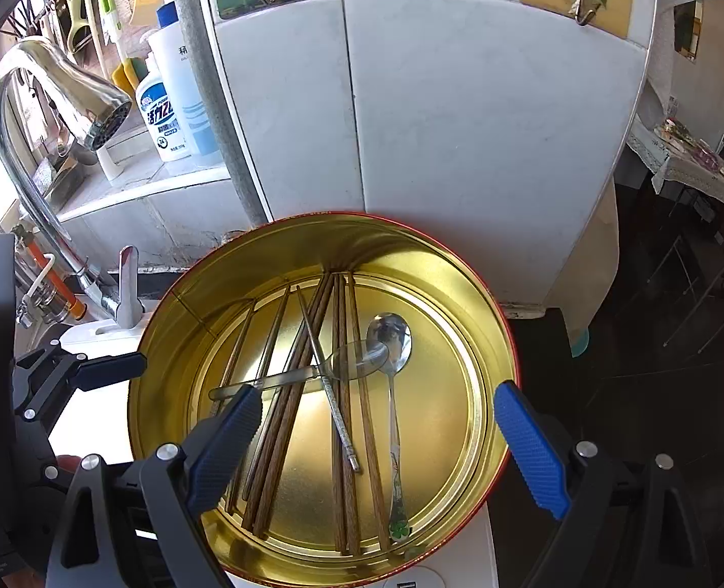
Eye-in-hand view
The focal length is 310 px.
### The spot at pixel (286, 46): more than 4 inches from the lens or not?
yes

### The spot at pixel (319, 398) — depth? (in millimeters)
242

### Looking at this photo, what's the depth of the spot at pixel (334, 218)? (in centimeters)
25.5

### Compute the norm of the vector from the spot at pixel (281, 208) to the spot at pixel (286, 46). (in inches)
5.6

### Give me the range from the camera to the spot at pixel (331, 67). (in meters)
0.156

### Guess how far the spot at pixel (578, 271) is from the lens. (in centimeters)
33.9

